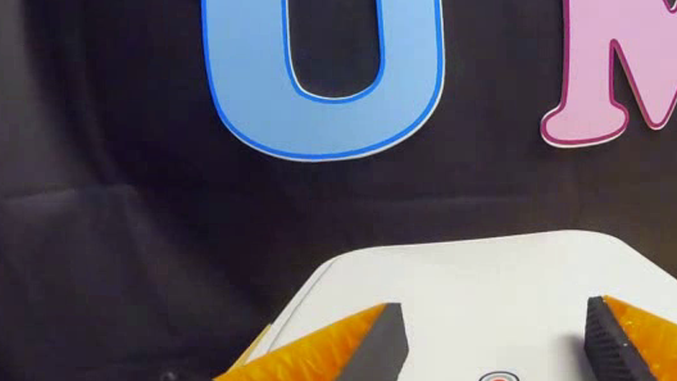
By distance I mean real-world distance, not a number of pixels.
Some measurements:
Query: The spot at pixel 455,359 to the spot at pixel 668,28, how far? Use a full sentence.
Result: Taking depth into account, the spot at pixel 455,359 and the spot at pixel 668,28 are 491 millimeters apart.
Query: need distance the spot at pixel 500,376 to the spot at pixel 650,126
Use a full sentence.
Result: The actual distance between the spot at pixel 500,376 and the spot at pixel 650,126 is close to 455 millimeters.
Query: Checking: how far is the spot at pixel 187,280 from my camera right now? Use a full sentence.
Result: Looking through the camera, the spot at pixel 187,280 is about 648 millimeters away.
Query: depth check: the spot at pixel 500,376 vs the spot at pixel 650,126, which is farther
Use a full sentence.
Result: Of the pair the spot at pixel 500,376 and the spot at pixel 650,126, the one farther out is the spot at pixel 650,126.
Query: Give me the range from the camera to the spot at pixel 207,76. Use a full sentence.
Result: The estimated depth of the spot at pixel 207,76 from the camera is 486 millimeters.
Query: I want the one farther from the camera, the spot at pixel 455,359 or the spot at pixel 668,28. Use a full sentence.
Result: Of the spot at pixel 455,359 and the spot at pixel 668,28, the camera is farther from the spot at pixel 668,28.
